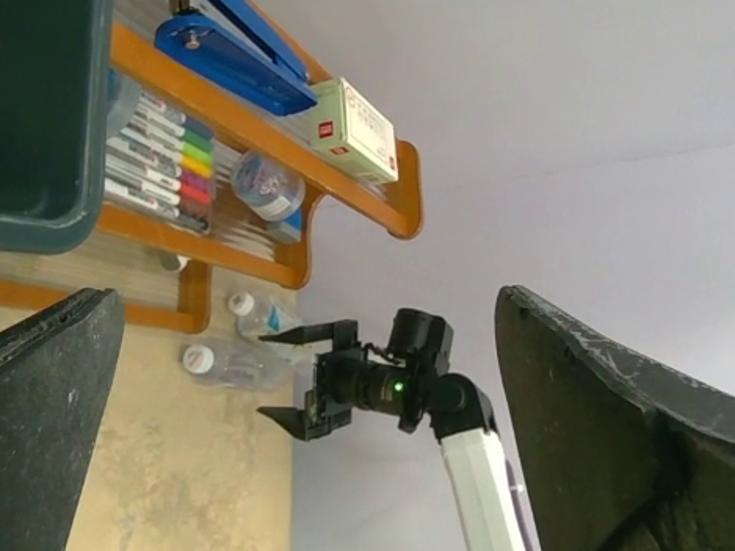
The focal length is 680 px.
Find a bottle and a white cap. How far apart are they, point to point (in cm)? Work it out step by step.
Bottle: pixel (268, 187), depth ~ 65.7 cm
White cap: pixel (199, 356), depth ~ 78.3 cm
Difference in the image plane ~ 21.8 cm
Depth difference = 78.3 - 65.7 = 12.6 cm
Straight-line distance = sqrt(difference in the image plane**2 + depth difference**2) = sqrt(21.8**2 + 12.6**2) = 25.2 cm
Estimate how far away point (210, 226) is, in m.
0.607
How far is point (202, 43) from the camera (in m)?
0.379
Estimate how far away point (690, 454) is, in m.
0.068
